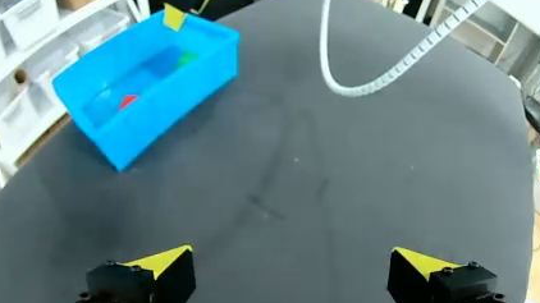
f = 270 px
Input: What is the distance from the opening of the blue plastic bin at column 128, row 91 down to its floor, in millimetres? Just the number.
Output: 69
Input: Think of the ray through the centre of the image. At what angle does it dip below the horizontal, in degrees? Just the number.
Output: 54
